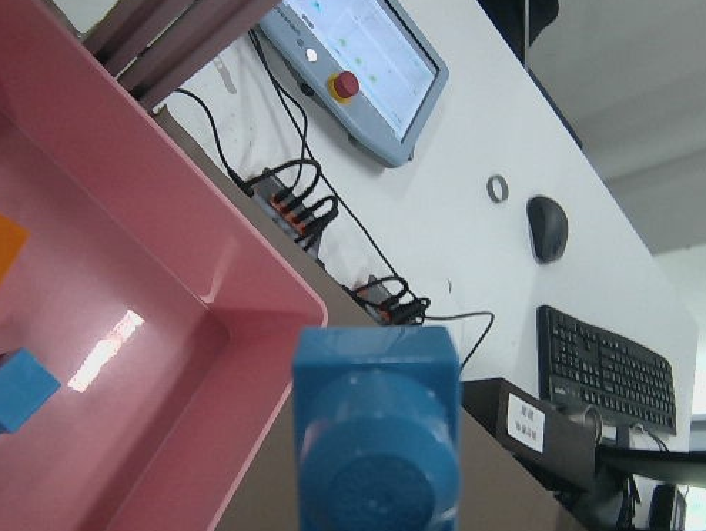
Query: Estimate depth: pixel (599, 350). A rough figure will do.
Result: The camera is separated from pixel (599, 350) by 1103 mm.
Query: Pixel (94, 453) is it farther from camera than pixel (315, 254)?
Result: nope
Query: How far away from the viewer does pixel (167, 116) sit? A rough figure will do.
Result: The depth of pixel (167, 116) is 505 mm.
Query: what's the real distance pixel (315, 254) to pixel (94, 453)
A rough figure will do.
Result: Between pixel (315, 254) and pixel (94, 453), the distance is 332 mm.
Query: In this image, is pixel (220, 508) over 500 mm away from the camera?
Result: nope
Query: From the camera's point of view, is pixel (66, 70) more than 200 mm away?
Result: yep
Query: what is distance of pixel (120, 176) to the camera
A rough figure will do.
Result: The range from the camera to pixel (120, 176) is 427 mm.
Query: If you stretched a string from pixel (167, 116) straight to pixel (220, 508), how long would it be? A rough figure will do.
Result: Pixel (167, 116) and pixel (220, 508) sit about 295 mm from each other.
